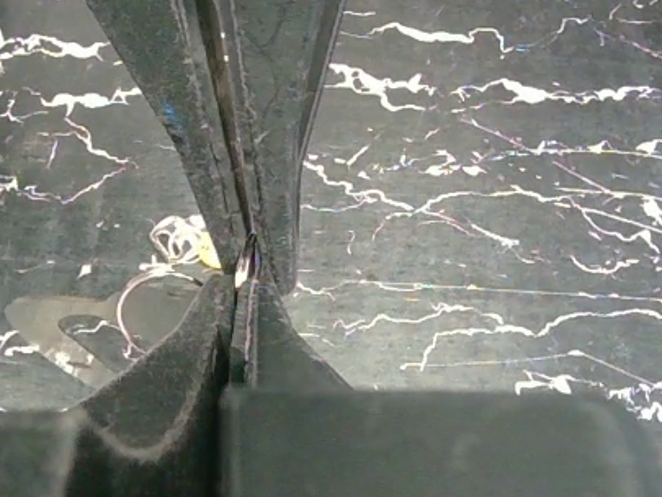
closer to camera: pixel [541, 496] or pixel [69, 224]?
pixel [541, 496]

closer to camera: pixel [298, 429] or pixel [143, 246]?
pixel [298, 429]

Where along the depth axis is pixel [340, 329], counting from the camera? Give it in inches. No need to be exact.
14 inches

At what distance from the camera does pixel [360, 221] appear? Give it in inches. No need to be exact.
15 inches

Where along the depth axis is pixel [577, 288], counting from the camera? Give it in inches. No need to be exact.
16 inches

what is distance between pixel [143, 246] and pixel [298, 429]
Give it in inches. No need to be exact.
13 inches

